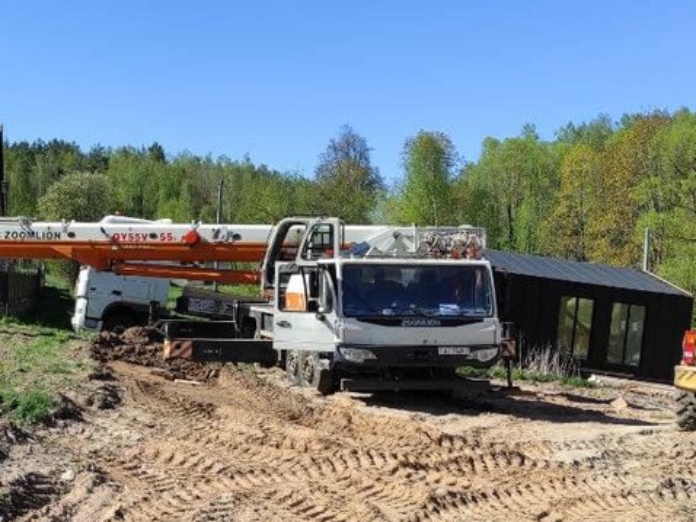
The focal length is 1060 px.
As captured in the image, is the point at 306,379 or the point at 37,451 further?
the point at 306,379

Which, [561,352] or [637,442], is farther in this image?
[561,352]

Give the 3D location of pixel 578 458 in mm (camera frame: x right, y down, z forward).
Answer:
(2562, 2212, 12106)

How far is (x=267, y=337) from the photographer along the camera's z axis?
2026cm

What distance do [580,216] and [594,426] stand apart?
42.8m

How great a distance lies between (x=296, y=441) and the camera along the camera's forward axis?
12385 mm

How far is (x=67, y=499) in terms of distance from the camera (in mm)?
8932

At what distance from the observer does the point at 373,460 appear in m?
11.3

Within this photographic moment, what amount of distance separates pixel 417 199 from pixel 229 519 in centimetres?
4733

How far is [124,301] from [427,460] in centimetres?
1464

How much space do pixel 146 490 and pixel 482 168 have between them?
184ft

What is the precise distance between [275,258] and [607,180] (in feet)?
125

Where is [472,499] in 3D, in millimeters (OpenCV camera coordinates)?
(1122, 2173, 9784)

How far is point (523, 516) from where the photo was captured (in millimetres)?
9249

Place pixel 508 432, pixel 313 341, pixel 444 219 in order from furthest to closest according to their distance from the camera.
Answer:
pixel 444 219 > pixel 313 341 > pixel 508 432

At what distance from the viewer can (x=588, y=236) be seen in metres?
55.9

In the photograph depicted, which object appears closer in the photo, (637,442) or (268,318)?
(637,442)

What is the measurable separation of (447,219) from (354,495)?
46.4 meters

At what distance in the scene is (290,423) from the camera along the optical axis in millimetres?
14111

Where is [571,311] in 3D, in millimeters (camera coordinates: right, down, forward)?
(5315, 1215, 25964)

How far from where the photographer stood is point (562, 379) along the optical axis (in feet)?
72.5

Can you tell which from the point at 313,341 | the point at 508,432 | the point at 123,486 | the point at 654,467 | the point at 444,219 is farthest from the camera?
the point at 444,219

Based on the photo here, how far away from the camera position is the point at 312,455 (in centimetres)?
1144
